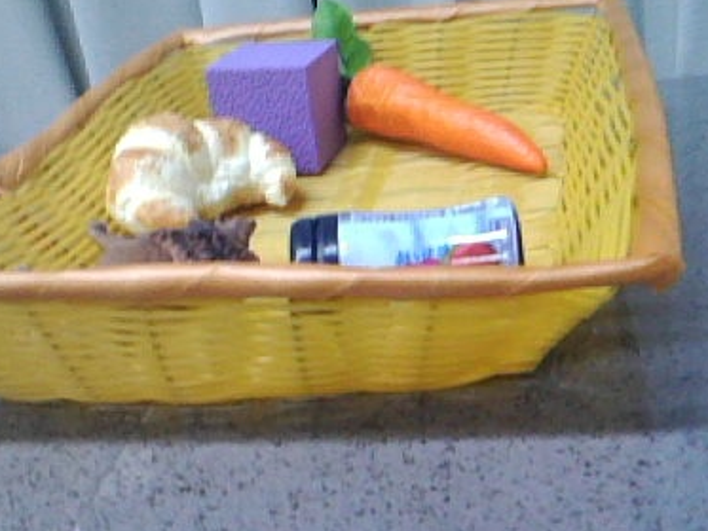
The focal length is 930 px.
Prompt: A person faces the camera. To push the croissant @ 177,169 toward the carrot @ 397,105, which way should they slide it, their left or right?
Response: left

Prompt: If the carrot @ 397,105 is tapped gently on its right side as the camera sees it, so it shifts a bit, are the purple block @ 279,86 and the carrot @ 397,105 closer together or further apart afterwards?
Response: closer together

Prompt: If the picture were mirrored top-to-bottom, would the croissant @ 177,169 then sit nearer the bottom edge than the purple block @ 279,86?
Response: no

